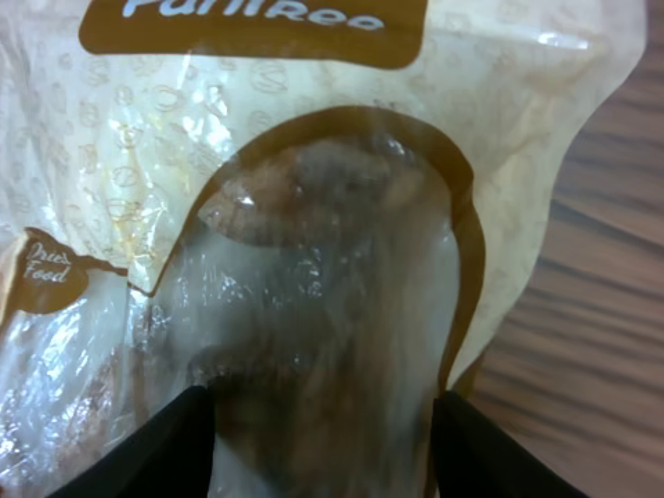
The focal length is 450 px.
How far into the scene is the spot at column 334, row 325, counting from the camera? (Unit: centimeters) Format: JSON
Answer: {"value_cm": 9.8}
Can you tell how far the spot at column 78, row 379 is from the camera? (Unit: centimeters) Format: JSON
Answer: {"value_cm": 10.4}
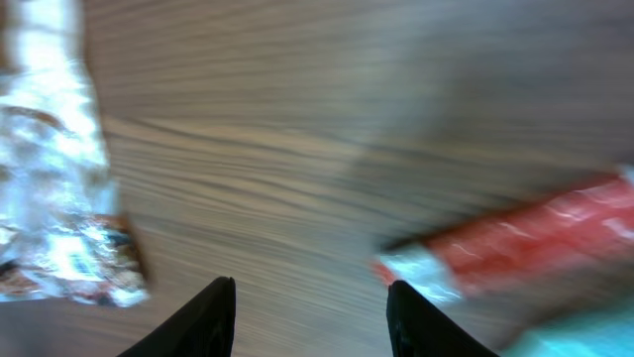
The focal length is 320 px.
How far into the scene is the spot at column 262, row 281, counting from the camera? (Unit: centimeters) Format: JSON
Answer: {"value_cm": 21.8}
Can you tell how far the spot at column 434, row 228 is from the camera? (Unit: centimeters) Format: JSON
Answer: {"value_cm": 16.6}
